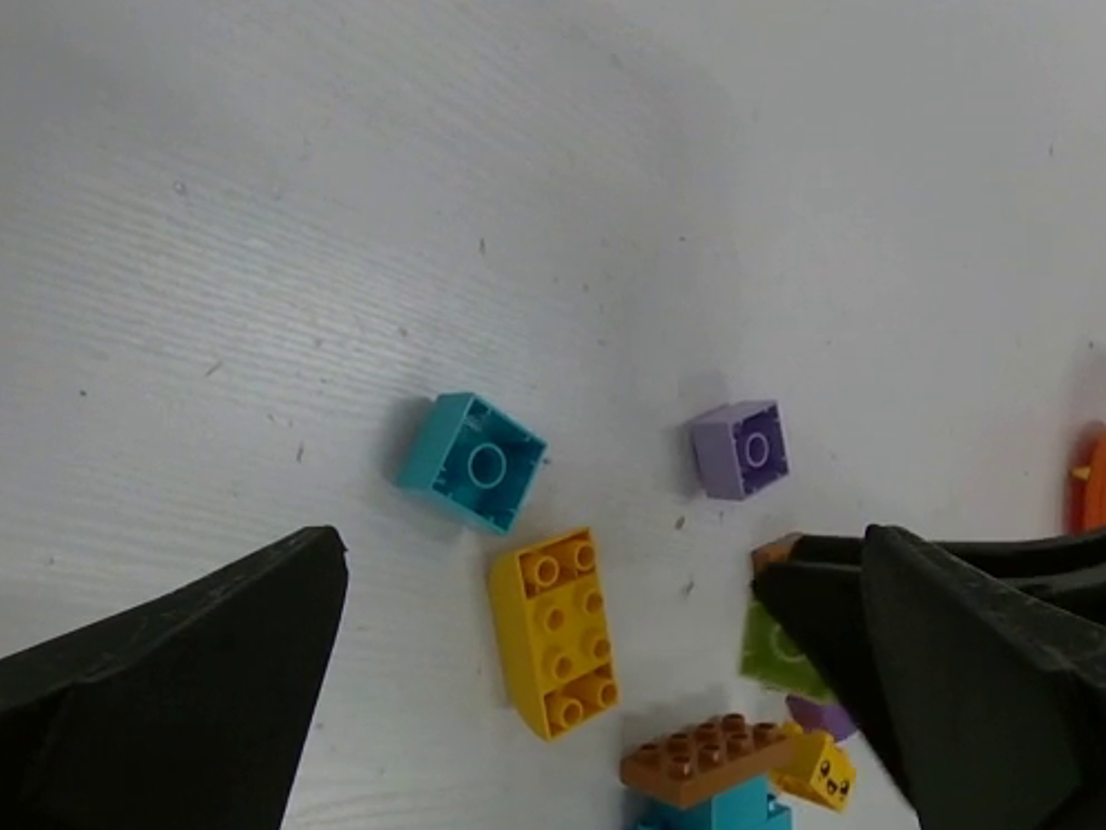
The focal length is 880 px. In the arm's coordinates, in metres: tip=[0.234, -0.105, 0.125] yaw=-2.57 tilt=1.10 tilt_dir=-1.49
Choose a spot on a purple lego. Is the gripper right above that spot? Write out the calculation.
Purple lego: pixel (741, 454)
Spot straight below the gripper: (309, 514)
Error right in the picture ≈ 0.161 m
Error up in the picture ≈ 0.017 m
Picture right, in the arm's axes = (cos(yaw), sin(yaw)) = (cos(-2.57), sin(-2.57)) = (-0.841, -0.541)
Picture up, in the arm's axes = (-sin(yaw), cos(yaw)) = (0.541, -0.841)
Move = error right × picture right + error up × picture up = 0.161 × (-0.841, -0.541) + 0.017 × (0.541, -0.841) = (-0.126, -0.101) m
Goal = tip + move = (0.234, -0.105) + (-0.126, -0.101) = (0.108, -0.206) m
Distance to move = √((-0.126)² + (-0.101)²) = 0.161 m
Lined up (within 0.02 m)? 0.161 ≥ 0.02, so no
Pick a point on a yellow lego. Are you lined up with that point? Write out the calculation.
Yellow lego: pixel (547, 594)
Spot straight below the gripper: (309, 514)
Error right in the picture ≈ 0.069 m
Error up in the picture ≈ -0.028 m
Picture right, in the arm's axes = (cos(yaw), sin(yaw)) = (cos(-2.57), sin(-2.57)) = (-0.841, -0.541)
Picture up, in the arm's axes = (-sin(yaw), cos(yaw)) = (0.541, -0.841)
Move = error right × picture right + error up × picture up = 0.069 × (-0.841, -0.541) + (-0.028) × (0.541, -0.841) = (-0.073, -0.014) m
Goal = tip + move = (0.234, -0.105) + (-0.073, -0.014) = (0.161, -0.119) m
Distance to move = √((-0.073)² + (-0.014)²) = 0.074 m
Lined up (within 0.02 m)? 0.074 ≥ 0.02, so no
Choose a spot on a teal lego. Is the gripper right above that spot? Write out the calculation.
Teal lego: pixel (473, 460)
Spot straight below the gripper: (309, 514)
Error right in the picture ≈ 0.045 m
Error up in the picture ≈ 0.015 m
Picture right, in the arm's axes = (cos(yaw), sin(yaw)) = (cos(-2.57), sin(-2.57)) = (-0.841, -0.541)
Picture up, in the arm's axes = (-sin(yaw), cos(yaw)) = (0.541, -0.841)
Move = error right × picture right + error up × picture up = 0.045 × (-0.841, -0.541) + 0.015 × (0.541, -0.841) = (-0.030, -0.037) m
Goal = tip + move = (0.234, -0.105) + (-0.030, -0.037) = (0.204, -0.142) m
Distance to move = √((-0.030)² + (-0.037)²) = 0.048 m
Lined up (within 0.02 m)? 0.048 ≥ 0.02, so no
